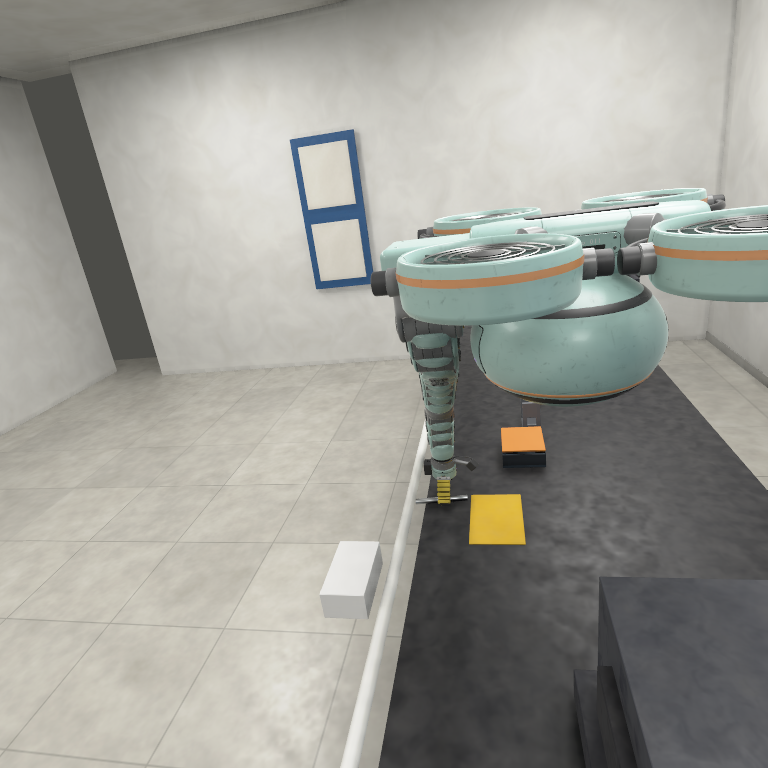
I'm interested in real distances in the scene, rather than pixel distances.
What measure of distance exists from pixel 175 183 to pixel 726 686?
5.86 metres

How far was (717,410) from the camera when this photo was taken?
3678mm

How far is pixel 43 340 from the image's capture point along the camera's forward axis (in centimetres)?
560.7

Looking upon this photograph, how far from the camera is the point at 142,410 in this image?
520.8 cm

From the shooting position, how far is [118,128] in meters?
5.24

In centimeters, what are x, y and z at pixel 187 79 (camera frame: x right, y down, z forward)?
(-184.5, -285.9, 495.4)

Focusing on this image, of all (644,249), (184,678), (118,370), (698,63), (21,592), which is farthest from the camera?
(118,370)

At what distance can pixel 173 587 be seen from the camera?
269.8 centimetres

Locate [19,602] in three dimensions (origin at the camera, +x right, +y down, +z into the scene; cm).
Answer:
(-189.8, 113.8, 274.8)

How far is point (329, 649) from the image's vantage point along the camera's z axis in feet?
7.24

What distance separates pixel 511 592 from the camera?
46.12 inches

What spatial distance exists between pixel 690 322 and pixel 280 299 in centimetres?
405.5

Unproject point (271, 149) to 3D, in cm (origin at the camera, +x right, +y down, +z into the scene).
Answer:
(-107.8, -224.8, 505.7)

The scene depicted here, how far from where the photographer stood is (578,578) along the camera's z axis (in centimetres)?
118.4

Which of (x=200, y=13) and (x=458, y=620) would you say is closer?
(x=458, y=620)

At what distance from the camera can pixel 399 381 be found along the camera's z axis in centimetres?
502.1

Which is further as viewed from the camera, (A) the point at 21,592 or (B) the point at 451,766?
(A) the point at 21,592

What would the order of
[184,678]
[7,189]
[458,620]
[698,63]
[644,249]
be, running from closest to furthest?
[644,249]
[458,620]
[184,678]
[698,63]
[7,189]

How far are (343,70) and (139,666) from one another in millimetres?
4732

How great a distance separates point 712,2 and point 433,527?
192.23 inches

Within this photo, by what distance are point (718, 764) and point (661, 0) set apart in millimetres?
5250

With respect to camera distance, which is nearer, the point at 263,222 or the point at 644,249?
the point at 644,249

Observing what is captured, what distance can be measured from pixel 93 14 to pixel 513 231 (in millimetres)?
4732
